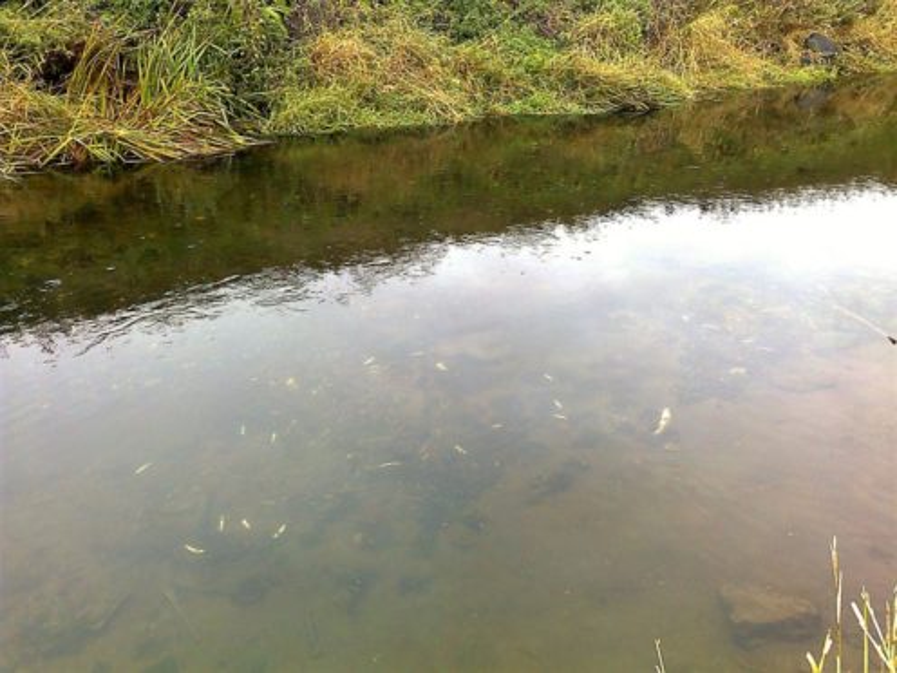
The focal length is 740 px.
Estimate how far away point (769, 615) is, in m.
2.318
